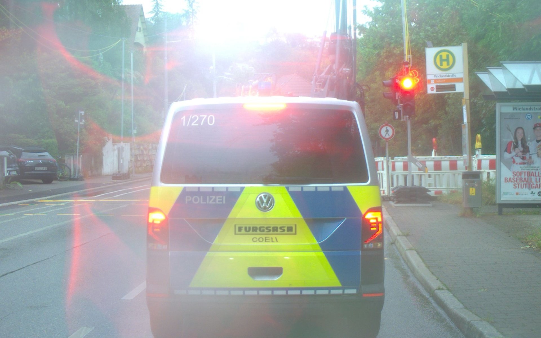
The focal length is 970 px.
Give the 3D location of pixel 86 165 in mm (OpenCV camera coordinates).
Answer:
(-7665, -2, 40586)

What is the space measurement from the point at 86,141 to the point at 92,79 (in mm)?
4425

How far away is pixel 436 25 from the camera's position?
111 ft

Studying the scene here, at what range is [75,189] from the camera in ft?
107

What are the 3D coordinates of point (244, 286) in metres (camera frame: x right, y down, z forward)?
(-0.17, 0.87, 6.97)

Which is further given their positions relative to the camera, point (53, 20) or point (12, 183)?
point (53, 20)

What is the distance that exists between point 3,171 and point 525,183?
1838 centimetres

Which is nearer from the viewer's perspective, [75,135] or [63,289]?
[63,289]

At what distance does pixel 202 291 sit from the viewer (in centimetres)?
701

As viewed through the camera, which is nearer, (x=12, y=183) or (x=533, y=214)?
(x=533, y=214)

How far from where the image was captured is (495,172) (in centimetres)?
2331

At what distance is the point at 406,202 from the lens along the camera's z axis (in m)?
22.3

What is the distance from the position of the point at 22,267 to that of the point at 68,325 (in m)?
4.12

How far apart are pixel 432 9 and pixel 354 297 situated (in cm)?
2832

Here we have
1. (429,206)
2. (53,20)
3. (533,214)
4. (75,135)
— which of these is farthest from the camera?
(53,20)

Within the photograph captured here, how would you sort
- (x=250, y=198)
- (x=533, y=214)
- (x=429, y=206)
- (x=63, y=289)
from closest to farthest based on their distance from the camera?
(x=250, y=198)
(x=63, y=289)
(x=533, y=214)
(x=429, y=206)

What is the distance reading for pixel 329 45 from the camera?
57385mm

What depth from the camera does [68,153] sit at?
43056mm

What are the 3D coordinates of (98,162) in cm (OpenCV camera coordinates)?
(-773, -12, 4391)

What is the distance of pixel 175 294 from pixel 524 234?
31.9 feet

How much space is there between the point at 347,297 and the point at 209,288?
3.31 feet

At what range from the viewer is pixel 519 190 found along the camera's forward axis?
62.4 ft

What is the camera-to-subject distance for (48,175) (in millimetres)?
36640
